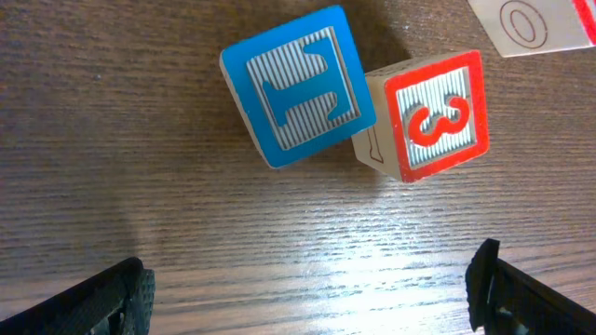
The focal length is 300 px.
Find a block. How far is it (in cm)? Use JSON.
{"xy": [292, 70], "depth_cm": 7.0}
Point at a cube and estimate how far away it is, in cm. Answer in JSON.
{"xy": [531, 26], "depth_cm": 9.7}
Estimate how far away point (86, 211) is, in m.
0.095
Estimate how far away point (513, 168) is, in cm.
13.5
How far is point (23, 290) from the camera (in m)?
0.096
